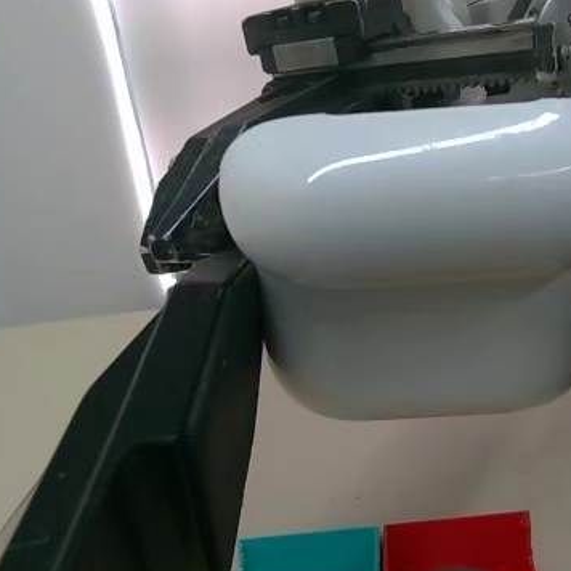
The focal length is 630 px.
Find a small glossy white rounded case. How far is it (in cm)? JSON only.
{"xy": [425, 247], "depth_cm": 7.7}
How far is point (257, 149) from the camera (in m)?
0.080
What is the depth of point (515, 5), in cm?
24.0
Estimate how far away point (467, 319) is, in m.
0.088
